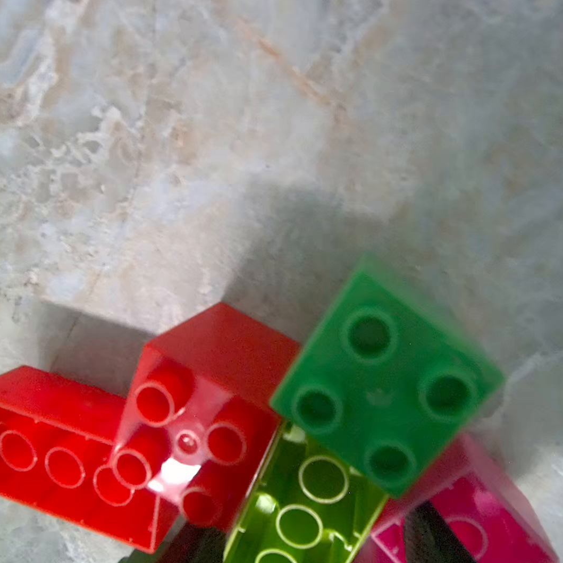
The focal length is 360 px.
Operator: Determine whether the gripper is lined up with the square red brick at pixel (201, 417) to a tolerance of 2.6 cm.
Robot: no
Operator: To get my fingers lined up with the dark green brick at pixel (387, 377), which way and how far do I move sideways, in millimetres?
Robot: Roughly 14 mm right.
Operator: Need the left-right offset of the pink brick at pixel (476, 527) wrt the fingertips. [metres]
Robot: Probably 0.041 m right.
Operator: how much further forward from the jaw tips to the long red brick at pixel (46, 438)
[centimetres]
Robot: The long red brick at pixel (46, 438) is 1.8 cm ahead.
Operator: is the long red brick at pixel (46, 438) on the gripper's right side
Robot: no
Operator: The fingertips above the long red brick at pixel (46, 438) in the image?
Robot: No.
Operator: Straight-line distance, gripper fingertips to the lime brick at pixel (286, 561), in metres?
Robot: I estimate 0.011 m.
